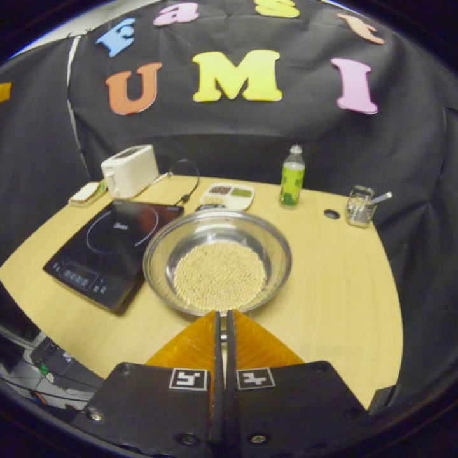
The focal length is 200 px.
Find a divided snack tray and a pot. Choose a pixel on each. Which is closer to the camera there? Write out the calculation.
Divided snack tray: pixel (228, 196), depth ~ 64.9 cm
Pot: pixel (217, 260), depth ~ 42.9 cm
Compare the depths: 42.9 < 64.9
Closer: pot
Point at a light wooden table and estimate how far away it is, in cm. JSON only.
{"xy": [339, 299], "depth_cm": 33.9}
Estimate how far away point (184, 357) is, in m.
0.084
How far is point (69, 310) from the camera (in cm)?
31.5
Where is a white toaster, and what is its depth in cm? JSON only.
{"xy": [130, 171], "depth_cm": 62.3}
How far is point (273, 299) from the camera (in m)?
0.359
